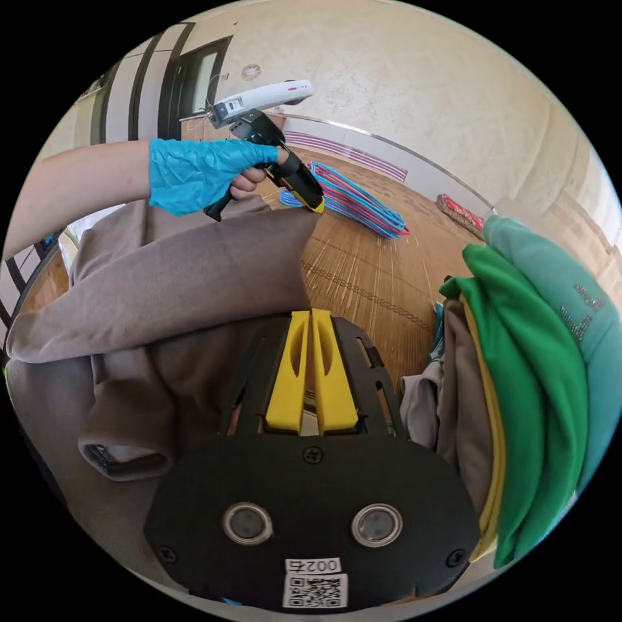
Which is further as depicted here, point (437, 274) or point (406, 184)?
point (406, 184)

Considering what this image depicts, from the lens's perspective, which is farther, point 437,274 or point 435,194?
point 435,194

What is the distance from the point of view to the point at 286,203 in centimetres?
42.2

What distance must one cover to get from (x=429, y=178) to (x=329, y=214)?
1748 mm

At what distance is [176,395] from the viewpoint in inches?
5.19

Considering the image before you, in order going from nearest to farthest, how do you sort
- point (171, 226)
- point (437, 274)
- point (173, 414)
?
point (173, 414), point (171, 226), point (437, 274)

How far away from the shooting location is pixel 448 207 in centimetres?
114.9

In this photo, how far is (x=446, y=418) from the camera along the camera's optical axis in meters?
0.115

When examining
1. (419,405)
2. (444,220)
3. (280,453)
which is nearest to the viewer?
(280,453)

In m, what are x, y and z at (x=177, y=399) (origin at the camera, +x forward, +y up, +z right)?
(0.130, -0.080, -0.127)

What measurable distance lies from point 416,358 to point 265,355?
0.813 feet

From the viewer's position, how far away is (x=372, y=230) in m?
0.461

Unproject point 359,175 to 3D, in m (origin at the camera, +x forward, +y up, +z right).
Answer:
(1.021, 0.956, 0.319)

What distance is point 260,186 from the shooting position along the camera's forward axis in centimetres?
47.8

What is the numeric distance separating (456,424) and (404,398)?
0.268ft

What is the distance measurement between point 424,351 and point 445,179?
203.6 centimetres

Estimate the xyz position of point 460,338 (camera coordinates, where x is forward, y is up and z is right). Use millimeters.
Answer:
(141, -24, 143)

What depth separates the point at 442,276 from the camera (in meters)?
0.433

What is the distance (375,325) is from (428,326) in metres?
0.125

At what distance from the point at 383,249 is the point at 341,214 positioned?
165 mm

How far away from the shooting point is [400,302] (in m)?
0.309

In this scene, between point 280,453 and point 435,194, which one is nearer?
point 280,453

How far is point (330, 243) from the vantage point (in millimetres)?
360
